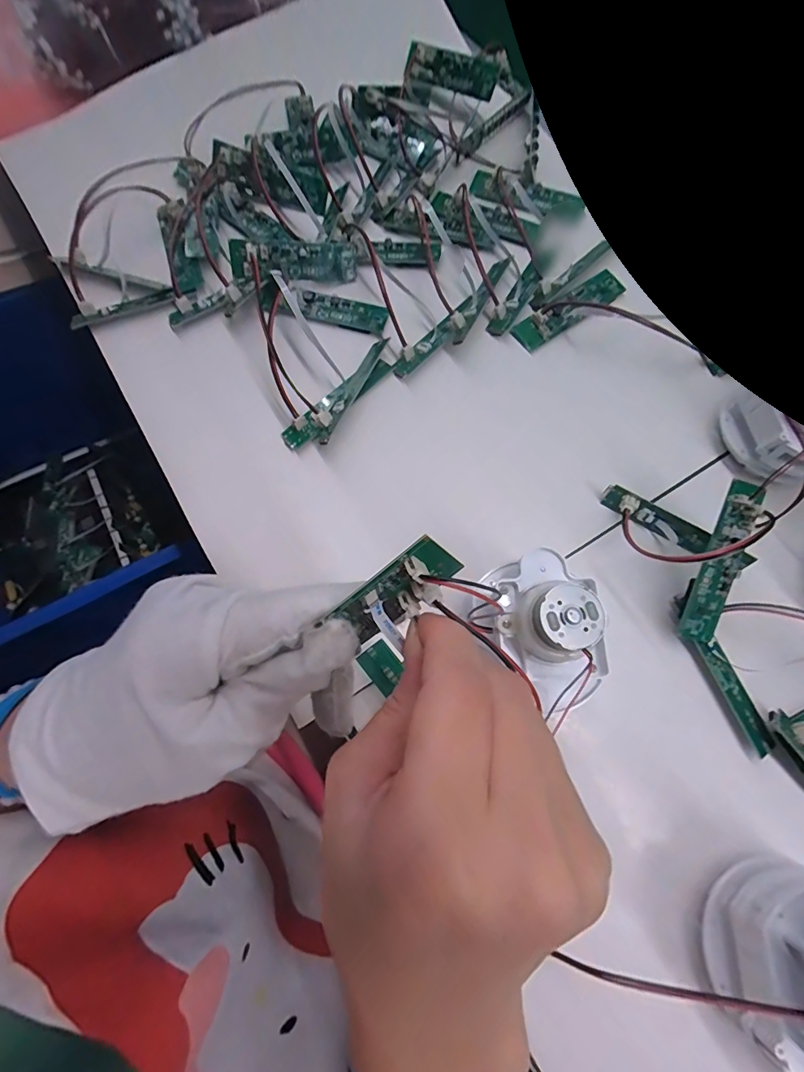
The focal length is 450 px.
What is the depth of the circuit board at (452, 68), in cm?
35.2
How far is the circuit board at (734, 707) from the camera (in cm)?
23.3
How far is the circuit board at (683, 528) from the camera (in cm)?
25.5
